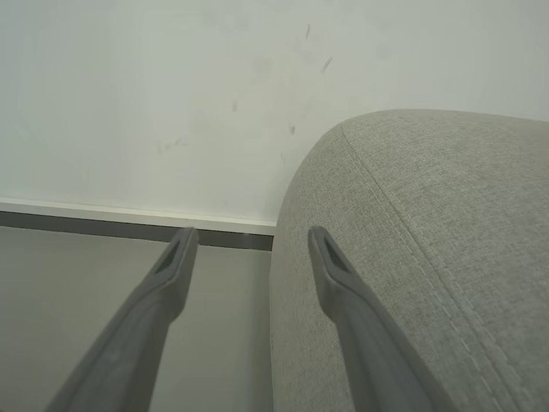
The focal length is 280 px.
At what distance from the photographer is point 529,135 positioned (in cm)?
17.9

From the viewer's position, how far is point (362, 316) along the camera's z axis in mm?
70

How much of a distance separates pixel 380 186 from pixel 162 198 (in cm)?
39.5

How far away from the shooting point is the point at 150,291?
0.249ft

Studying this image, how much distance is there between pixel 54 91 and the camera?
370 millimetres

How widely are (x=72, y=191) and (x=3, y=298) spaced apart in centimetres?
19.0

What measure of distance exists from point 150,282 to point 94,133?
0.418 metres

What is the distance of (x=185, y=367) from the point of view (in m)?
0.335

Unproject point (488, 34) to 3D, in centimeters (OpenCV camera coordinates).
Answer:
(26.4, -21.2, 35.3)

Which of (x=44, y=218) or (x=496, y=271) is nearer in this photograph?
(x=496, y=271)

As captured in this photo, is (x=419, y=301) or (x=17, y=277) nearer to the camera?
(x=419, y=301)

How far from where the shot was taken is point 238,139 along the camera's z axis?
414mm

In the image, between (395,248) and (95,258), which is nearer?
(395,248)

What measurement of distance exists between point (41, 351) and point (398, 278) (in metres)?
0.437

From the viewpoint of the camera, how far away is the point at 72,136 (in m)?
0.403

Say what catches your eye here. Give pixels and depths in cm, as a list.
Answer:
- seat (468, 241): 10.8 cm

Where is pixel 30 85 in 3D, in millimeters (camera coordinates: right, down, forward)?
(-336, -167, 365)

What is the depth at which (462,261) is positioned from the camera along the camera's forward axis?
0.103m
